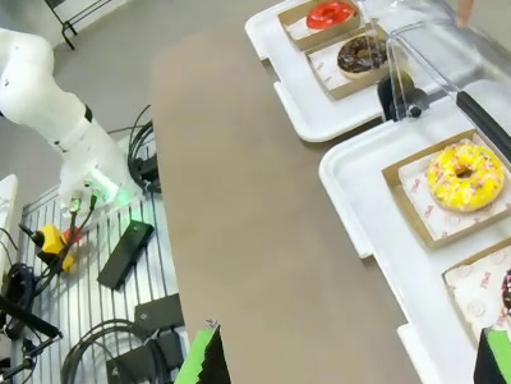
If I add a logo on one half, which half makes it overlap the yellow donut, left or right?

right

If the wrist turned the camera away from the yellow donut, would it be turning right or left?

left

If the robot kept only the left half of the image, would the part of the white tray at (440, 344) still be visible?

no

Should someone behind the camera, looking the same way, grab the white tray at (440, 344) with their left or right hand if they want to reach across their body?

left

